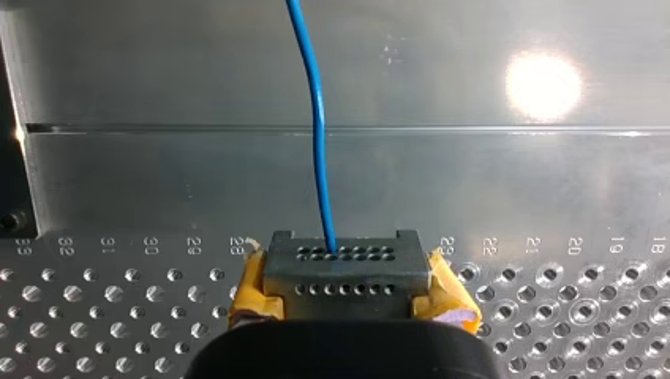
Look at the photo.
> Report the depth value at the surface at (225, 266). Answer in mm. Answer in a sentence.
As far as I can tell, the surface at (225, 266) is 228 mm from the camera.
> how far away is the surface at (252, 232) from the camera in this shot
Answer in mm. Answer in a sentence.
The camera sees the surface at (252, 232) at a depth of 223 mm.
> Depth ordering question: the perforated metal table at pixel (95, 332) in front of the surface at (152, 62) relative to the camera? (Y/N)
N
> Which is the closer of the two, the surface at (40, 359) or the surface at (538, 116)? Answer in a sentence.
Comparing the surface at (40, 359) with the surface at (538, 116), the nearer to the camera is the surface at (538, 116).
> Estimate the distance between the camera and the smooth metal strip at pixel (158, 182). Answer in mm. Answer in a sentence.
The estimated depth of the smooth metal strip at pixel (158, 182) from the camera is 216 mm.
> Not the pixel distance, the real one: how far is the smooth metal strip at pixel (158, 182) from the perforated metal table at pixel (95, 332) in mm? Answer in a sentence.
A string stretched from the smooth metal strip at pixel (158, 182) to the perforated metal table at pixel (95, 332) would measure 86 mm.
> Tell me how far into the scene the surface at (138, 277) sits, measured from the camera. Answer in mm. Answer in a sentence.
From where the picture was taken, the surface at (138, 277) is about 229 mm away.
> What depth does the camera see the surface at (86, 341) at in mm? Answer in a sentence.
The surface at (86, 341) sits 239 mm from the camera.
